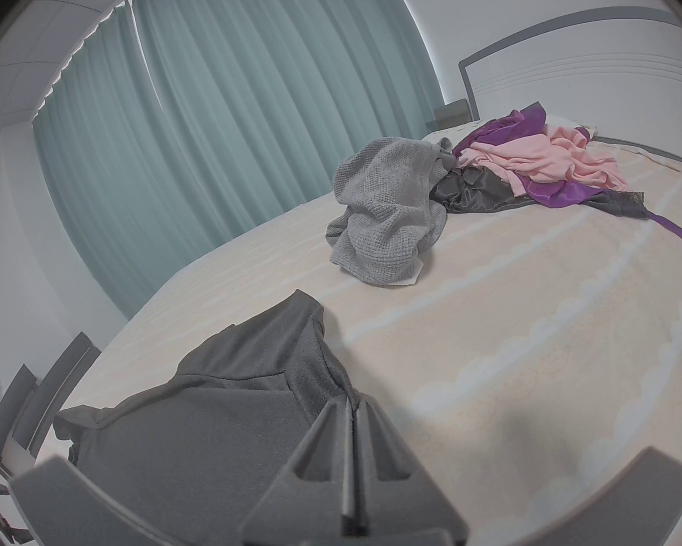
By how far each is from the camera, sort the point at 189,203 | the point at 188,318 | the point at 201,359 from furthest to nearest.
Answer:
the point at 189,203 → the point at 188,318 → the point at 201,359

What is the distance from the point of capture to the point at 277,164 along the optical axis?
124.5cm

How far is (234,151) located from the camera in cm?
117.3

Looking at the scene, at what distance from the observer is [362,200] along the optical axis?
0.202m

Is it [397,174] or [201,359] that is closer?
[201,359]

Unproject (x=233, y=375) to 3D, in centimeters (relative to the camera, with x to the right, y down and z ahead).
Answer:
(-9.1, 8.4, 15.6)

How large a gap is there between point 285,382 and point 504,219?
29.5 cm

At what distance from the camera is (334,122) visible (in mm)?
1160

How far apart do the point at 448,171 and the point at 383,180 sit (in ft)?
0.604

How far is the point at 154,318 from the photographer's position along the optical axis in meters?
0.492

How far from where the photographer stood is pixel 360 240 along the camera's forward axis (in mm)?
193

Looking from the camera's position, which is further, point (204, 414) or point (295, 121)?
point (295, 121)

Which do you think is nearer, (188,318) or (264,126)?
(188,318)

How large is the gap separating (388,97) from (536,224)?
4.676 feet

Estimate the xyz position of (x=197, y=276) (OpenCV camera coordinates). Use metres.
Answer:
(-0.514, 0.006, 0.683)

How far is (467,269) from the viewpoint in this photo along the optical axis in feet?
0.582

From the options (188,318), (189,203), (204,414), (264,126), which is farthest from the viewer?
(189,203)

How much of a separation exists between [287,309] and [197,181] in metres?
1.509

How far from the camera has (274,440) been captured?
101mm

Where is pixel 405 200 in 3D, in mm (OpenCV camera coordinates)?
(67, -76, 215)

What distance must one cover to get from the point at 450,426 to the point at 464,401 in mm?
16

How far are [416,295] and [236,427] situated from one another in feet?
0.567

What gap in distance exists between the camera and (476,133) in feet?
0.911
